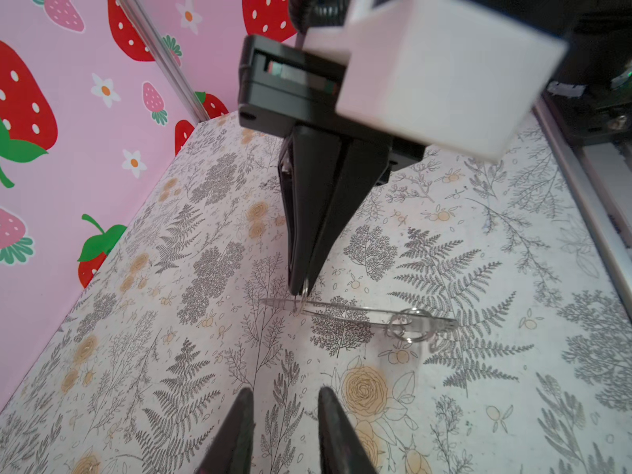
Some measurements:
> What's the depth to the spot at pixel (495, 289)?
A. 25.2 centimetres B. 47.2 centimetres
A
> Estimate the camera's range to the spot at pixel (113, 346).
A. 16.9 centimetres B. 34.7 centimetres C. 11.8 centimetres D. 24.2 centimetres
B
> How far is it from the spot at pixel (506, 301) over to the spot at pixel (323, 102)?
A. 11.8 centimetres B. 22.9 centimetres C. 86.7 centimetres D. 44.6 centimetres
B
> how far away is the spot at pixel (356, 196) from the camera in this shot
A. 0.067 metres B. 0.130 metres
B
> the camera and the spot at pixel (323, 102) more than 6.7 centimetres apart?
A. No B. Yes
B
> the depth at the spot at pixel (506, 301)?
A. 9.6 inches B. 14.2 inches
A
